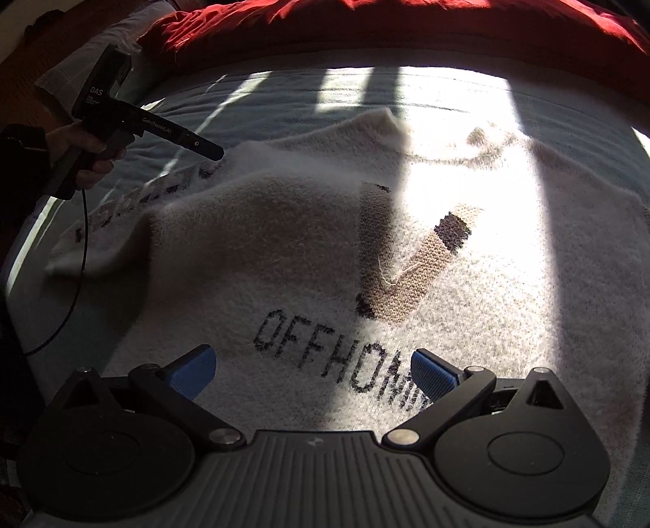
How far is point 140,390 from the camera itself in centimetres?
7.3

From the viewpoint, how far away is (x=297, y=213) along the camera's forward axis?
0.794ft

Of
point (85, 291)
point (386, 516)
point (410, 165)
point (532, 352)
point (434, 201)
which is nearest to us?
point (386, 516)

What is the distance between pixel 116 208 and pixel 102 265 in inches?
4.46

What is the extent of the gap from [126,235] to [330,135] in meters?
0.292

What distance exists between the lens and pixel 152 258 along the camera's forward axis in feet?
0.787

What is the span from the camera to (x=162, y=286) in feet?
0.798

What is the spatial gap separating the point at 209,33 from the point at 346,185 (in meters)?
0.834

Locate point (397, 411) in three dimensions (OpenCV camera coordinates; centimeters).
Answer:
(5.1, 8.1, 16.8)

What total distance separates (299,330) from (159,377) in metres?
0.131

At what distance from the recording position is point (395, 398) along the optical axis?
172mm

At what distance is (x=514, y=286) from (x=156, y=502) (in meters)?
0.219

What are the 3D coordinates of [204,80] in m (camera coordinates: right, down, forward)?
(-0.297, -0.541, 0.656)

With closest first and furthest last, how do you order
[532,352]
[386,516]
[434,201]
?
[386,516]
[532,352]
[434,201]

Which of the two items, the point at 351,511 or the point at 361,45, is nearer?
the point at 351,511

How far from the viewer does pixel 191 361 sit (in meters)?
0.102

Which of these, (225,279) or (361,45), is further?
(361,45)

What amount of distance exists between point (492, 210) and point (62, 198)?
44.7cm

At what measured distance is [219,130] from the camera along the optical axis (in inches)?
17.34

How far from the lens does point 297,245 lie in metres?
0.236

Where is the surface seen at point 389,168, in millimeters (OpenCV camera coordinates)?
(73, -106, 270)

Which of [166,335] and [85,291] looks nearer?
[166,335]

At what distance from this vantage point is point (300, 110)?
1.330 ft
